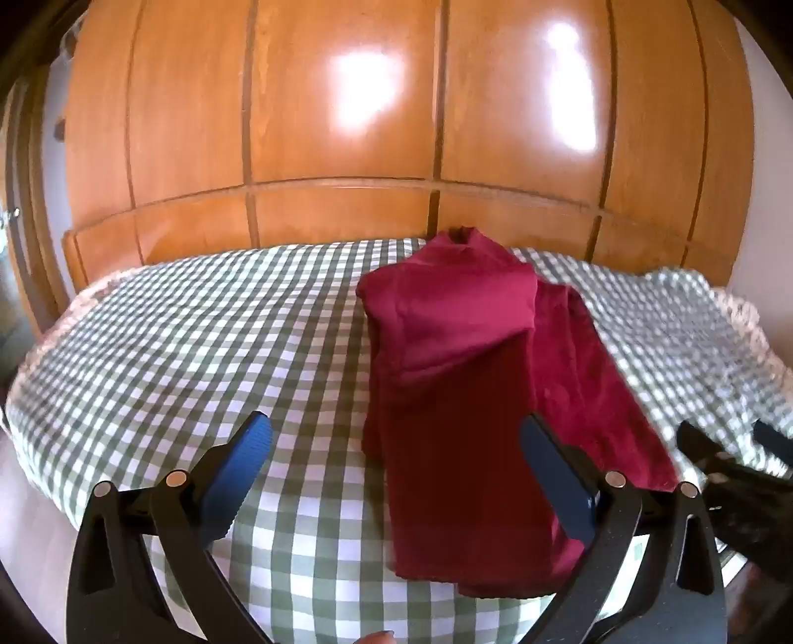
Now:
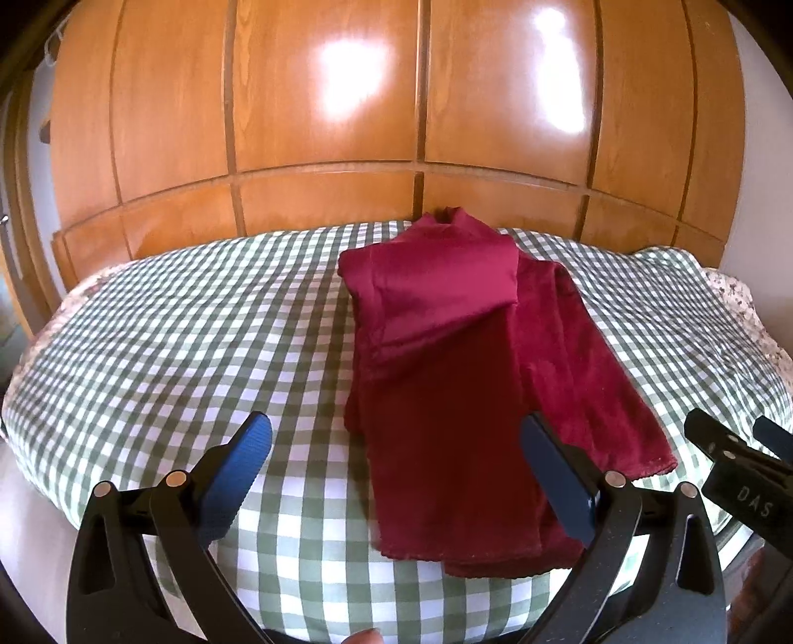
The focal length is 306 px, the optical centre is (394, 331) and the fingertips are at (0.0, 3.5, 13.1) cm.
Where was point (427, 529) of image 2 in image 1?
[442, 551]
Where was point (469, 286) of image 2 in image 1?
[488, 314]
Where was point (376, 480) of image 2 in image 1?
[393, 503]
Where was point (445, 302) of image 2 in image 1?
[465, 330]
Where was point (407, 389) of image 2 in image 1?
[426, 414]
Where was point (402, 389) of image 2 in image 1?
[421, 414]
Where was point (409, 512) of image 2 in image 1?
[424, 535]
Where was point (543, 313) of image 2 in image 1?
[556, 337]
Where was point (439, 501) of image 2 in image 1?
[454, 524]
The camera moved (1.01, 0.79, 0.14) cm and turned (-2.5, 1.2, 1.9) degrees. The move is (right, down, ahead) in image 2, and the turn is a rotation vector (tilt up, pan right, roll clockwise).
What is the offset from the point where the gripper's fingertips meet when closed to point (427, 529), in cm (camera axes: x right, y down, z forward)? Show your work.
Match in image 1: (442, 551)
Lens distortion: too large to triangulate
Depth by eye ≈ 14.7 cm
Right of the camera ≈ 1.9 cm
Down from the camera ≈ 11.3 cm
From the fingertips = (right, down, depth) − fingertips = (1.9, 11.3, 14.7) − (0.0, 3.5, 13.1) = (1.9, 7.8, 1.6) cm
Between the fingers? no
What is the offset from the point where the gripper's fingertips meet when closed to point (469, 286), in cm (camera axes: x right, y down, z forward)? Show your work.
Match in image 1: (488, 314)
Lens distortion: too large to triangulate
Depth by eye ≈ 23.5 cm
Right of the camera = (x − centre x) × depth ÷ focal length = (469 − 394) × 23.5 ÷ 306 = 5.8 cm
Down from the camera = (y − centre y) × depth ÷ focal length = (286 − 331) × 23.5 ÷ 306 = -3.5 cm
From the fingertips = (right, down, depth) − fingertips = (5.8, -3.5, 23.5) − (0.0, 3.5, 13.1) = (5.8, -7.0, 10.4) cm
Between the fingers? no
